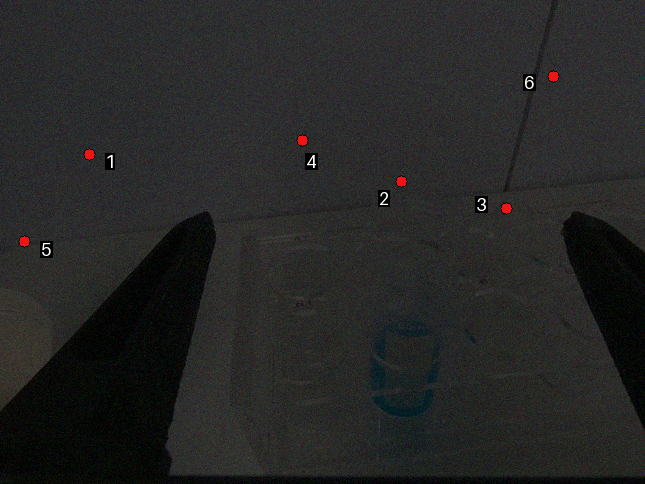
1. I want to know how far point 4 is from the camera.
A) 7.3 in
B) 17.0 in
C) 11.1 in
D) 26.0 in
C
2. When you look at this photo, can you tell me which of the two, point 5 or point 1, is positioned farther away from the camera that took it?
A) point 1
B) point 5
B
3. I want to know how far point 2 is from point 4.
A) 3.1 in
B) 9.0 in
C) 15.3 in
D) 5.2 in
A
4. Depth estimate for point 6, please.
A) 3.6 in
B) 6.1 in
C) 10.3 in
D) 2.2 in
C
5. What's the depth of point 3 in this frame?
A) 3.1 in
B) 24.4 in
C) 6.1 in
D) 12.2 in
D
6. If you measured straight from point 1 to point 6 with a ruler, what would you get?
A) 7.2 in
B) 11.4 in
B
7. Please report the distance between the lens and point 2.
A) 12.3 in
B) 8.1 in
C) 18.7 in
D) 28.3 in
A
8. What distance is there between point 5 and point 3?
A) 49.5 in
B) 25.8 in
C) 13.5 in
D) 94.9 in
C
